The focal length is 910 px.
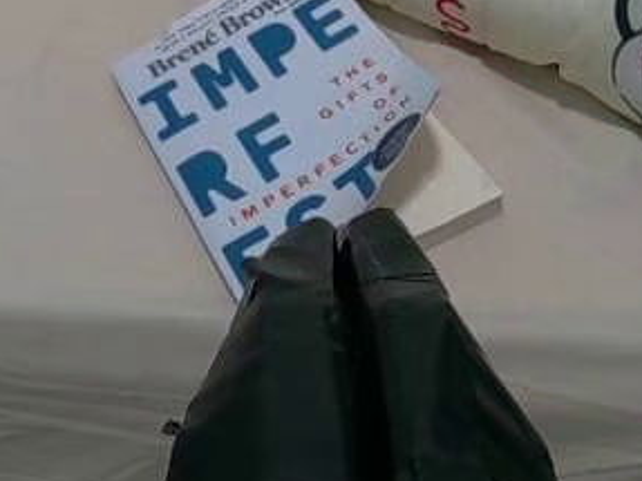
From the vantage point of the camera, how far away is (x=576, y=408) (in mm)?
457

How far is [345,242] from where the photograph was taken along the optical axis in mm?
99

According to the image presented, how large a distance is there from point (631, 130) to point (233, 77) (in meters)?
0.22

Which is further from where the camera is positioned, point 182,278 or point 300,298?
point 182,278

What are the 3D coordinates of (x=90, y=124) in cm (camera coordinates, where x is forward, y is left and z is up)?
(50.1, 13.0, 6.6)

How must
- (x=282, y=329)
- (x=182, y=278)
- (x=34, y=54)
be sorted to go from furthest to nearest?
1. (x=34, y=54)
2. (x=182, y=278)
3. (x=282, y=329)

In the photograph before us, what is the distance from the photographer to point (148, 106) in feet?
1.64

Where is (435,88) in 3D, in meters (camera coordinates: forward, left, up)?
(0.434, -0.054, 0.073)

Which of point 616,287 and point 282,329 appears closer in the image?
point 282,329

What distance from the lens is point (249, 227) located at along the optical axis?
1.471 ft

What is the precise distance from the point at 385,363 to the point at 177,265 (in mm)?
385

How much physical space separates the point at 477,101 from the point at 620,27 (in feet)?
0.29

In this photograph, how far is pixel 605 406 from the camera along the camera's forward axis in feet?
1.49

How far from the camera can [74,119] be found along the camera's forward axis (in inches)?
19.81

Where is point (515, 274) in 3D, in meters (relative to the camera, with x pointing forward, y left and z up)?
(0.454, -0.093, -0.015)

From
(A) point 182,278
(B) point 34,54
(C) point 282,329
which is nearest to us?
(C) point 282,329

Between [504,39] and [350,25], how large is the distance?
0.08 meters

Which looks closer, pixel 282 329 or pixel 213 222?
pixel 282 329

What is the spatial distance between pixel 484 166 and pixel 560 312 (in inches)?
3.40

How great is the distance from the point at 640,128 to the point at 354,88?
0.16m

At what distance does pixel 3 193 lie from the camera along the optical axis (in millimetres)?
476

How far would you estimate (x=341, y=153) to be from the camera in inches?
18.01

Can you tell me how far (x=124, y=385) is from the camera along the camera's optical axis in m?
0.46
